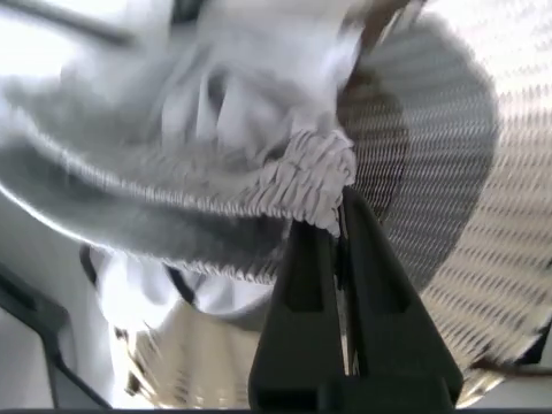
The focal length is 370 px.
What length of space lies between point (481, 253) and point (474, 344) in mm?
127

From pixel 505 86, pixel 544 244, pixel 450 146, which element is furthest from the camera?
pixel 450 146

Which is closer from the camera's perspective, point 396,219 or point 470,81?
point 470,81

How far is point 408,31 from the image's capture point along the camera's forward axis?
0.42 m

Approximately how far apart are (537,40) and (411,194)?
27.2 cm

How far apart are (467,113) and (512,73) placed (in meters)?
0.09

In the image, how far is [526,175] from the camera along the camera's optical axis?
0.44 metres

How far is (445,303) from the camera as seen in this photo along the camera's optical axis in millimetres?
407

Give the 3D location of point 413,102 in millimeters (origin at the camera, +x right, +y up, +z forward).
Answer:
(216, 163, 568)

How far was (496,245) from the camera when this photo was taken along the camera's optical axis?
0.42m

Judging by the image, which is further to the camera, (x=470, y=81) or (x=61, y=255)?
(x=61, y=255)

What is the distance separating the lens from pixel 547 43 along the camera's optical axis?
0.36 metres

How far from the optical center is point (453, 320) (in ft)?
1.25

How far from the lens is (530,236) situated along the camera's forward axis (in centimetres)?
39.0

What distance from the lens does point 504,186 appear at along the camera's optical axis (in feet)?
1.50

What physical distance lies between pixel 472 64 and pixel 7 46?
1.999ft

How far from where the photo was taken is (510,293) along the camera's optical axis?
1.188 feet

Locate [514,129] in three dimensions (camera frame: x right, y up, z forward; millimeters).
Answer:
(317, 103, 471)

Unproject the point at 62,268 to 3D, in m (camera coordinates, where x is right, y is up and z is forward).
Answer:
(-0.323, -0.094, 0.580)

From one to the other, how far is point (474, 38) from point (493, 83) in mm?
89

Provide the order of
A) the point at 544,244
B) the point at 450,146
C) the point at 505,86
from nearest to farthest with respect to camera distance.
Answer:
1. the point at 544,244
2. the point at 505,86
3. the point at 450,146

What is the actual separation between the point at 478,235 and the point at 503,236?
3.0 cm

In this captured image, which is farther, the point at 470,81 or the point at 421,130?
the point at 421,130
